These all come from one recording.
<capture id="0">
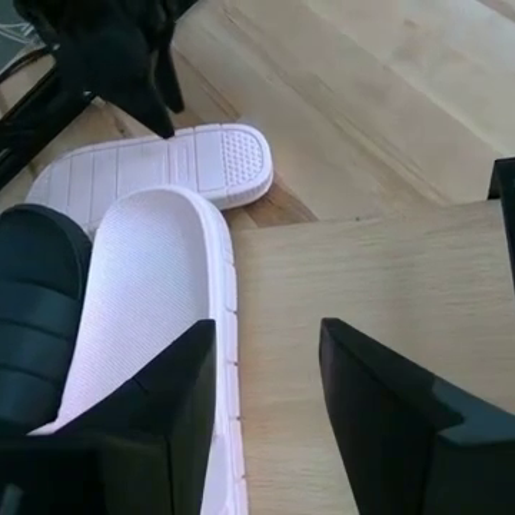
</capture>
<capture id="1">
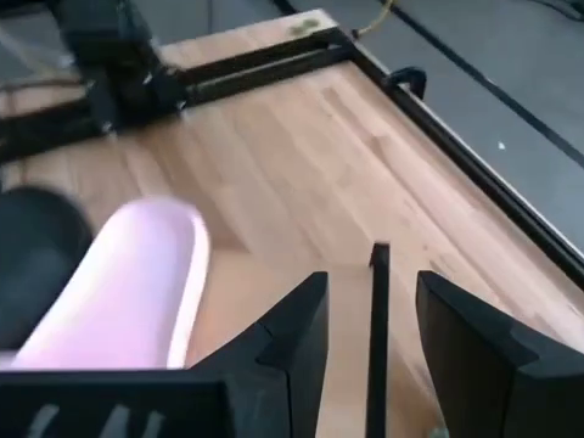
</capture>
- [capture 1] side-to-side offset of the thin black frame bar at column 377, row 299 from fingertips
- Right: 0.014 m
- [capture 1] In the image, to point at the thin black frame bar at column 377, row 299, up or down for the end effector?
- Down
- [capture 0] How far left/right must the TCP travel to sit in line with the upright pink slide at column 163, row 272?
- Left: 0.043 m
